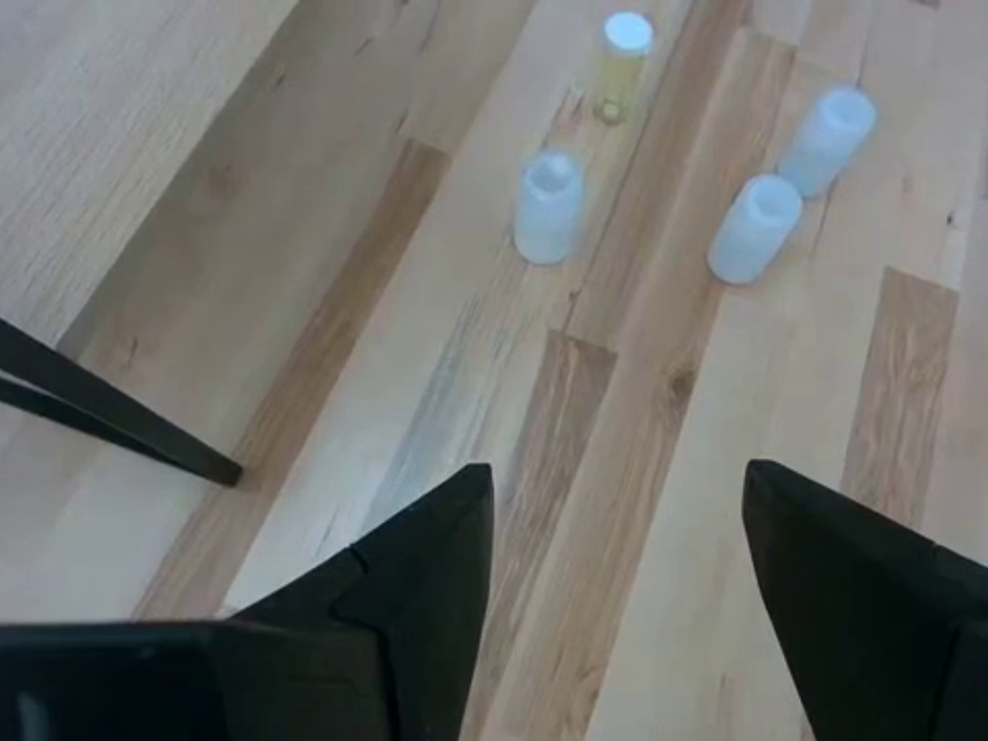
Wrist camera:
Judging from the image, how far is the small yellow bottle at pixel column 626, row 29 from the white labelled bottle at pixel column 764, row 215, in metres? I'd say 0.131 metres.
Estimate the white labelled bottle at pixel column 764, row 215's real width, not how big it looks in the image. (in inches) Around 1.3 inches across.
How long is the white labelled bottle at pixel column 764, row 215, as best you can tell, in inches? It's about 2.5 inches long.
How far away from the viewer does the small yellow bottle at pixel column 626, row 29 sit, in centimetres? I'd say 36.1 centimetres.
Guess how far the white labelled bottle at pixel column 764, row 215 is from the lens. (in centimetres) I'd say 33.1 centimetres.
